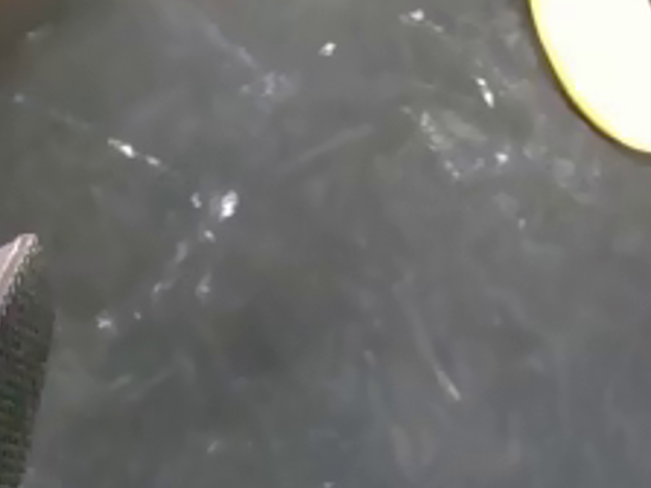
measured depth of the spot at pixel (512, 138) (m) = 0.321
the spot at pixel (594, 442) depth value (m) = 0.283
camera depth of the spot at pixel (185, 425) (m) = 0.260
